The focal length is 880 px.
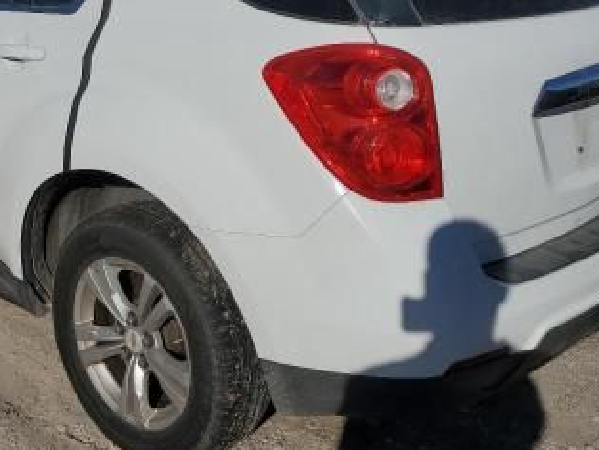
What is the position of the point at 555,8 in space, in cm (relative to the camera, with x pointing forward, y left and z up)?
(230, -65, 56)

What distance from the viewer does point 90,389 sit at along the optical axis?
2.66 metres

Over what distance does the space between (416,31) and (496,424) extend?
1.43 metres

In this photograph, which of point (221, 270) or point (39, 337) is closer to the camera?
point (221, 270)

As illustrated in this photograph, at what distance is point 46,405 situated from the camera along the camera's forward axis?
9.73 ft

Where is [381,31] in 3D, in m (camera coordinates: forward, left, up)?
(1.99, -0.19, 0.44)

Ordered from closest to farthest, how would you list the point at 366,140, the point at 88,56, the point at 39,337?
1. the point at 366,140
2. the point at 88,56
3. the point at 39,337

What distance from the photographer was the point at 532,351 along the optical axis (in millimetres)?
2197

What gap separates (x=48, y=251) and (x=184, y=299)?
730 millimetres

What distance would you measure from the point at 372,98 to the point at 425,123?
13cm

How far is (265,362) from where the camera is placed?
7.22ft

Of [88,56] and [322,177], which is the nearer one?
[322,177]

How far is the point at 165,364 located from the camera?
97.0 inches

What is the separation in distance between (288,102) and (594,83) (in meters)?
0.85

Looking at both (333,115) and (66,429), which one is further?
(66,429)

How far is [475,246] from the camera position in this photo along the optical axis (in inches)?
81.7

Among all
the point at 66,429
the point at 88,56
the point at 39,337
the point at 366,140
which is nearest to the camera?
the point at 366,140

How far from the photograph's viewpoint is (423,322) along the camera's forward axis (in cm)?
203

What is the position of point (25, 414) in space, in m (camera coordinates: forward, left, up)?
(2.91, 0.91, -0.63)

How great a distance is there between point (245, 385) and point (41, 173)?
2.80 ft

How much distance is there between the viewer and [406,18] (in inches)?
79.5

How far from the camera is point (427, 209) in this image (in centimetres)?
201

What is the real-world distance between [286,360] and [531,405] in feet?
3.82
